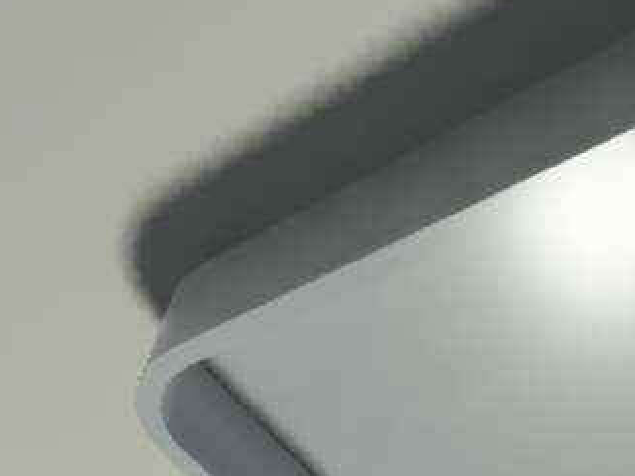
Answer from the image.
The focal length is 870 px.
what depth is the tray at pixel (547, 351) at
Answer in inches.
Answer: about 6.9 inches
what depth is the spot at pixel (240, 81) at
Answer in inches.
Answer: about 6.0 inches
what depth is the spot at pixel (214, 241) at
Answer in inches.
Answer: about 6.9 inches
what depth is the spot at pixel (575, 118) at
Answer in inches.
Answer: about 5.2 inches
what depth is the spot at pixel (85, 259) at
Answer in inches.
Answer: about 7.2 inches
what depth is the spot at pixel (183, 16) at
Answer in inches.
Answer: about 5.8 inches
